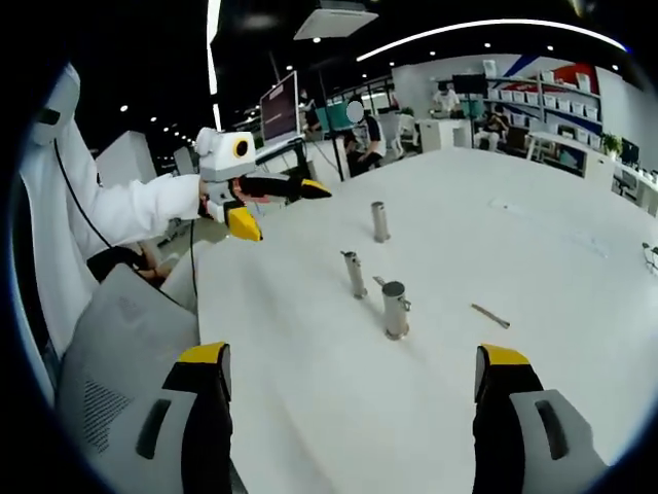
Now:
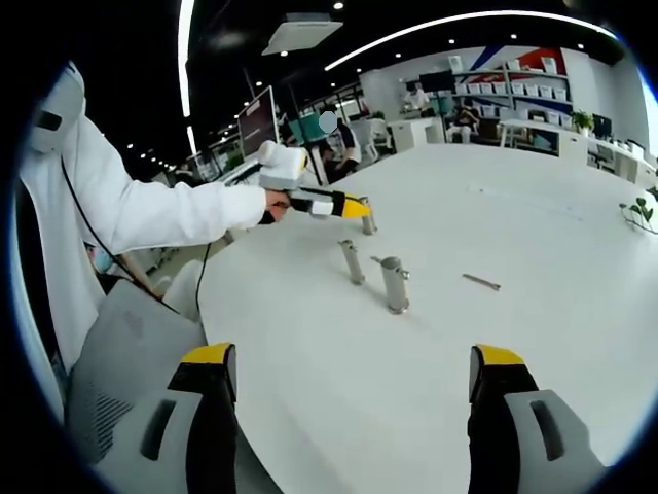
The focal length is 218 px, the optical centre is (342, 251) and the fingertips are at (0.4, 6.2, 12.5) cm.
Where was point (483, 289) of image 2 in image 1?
[491, 324]
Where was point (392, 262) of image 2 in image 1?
[395, 289]
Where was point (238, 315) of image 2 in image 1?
[234, 313]
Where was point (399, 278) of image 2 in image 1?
[400, 307]
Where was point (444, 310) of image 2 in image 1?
[445, 343]
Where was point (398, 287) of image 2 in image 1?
[398, 313]
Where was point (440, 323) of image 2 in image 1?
[438, 358]
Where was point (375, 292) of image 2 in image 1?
[376, 311]
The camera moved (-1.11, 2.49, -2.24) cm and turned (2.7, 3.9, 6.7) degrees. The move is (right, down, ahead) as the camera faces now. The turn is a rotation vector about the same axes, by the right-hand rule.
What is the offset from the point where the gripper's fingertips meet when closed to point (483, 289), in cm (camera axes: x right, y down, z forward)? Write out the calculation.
Match in image 1: (491, 324)
Lens distortion: too large to triangulate
Depth: about 21.2 cm
Right of the camera: about 16.4 cm
Down from the camera: about 4.4 cm
Offset = (right, down, depth) - fingertips = (16.4, 4.4, 21.2) - (0.4, 6.2, 12.5) = (16.0, -1.8, 8.7) cm
Between the fingers? no
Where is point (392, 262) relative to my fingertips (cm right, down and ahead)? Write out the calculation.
Match in image 1: (395, 289)
Lens distortion: small
Corrected for the turn = (395, 289) rotated by (-2.7, -3.9, -6.7) degrees = (385, 293)
Disparity in y = 293 - 262 = 31 px
Pixels from centre = 293 - 251 = 42 px
Depth = (focal length * move down - pixels from centre * move ahead) / disparity = (218 * 2.49 - 42 * (-2.24)) / 31 = (542.82 - (-94.08)) / 31 = 636.9 / 31 = 20.5 cm
Right of the camera = (x - centre x) * depth / focal length = (392 - 342) * 20.5 / 218 = 4.7 cm
Down from the camera = (y - centre y) * depth / focal length = (262 - 251) * 20.5 / 218 = 1.0 cm
Offset = (right, down, depth) - fingertips = (4.7, 1.0, 20.5) - (0.4, 6.2, 12.5) = (4.3, -5.2, 8.0) cm
Between the fingers? no
